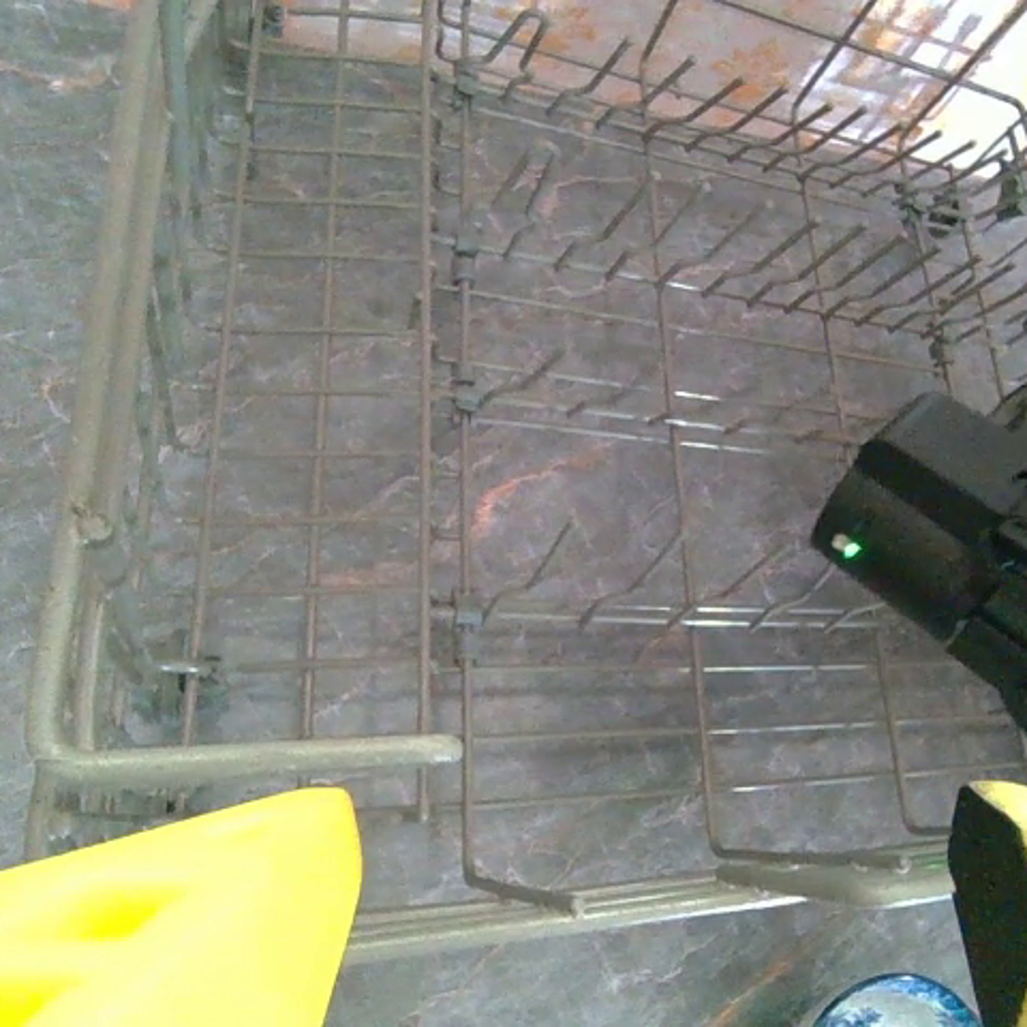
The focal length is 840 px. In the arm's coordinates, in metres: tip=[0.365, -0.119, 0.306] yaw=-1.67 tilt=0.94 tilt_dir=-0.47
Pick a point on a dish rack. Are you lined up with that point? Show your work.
Dish rack: at (446, 493)
Going straight down, the gripper lands at: (340, 858)
Offset right in the picture ≈ 0.028 m
Offset up in the picture ≈ 0.166 m
Picture right, in the arm's axes = (cos(yaw), sin(yaw)) = (cos(-1.67), sin(-1.67)) = (-0.099, -0.995)
Picture up, in the arm's axes = (-sin(yaw), cos(yaw)) = (0.995, -0.099)
Move = offset right × picture right + offset up × picture up = 0.028 × (-0.099, -0.995) + 0.166 × (0.995, -0.099) = (0.162, -0.044) m
Target = tip + move = (0.365, -0.119) + (0.162, -0.044) = (0.527, -0.163) m
Distance to move = √(0.162² + (-0.044)²) = 0.168 m
Lined up (within 0.02 m)? 0.168 ≥ 0.02, so no
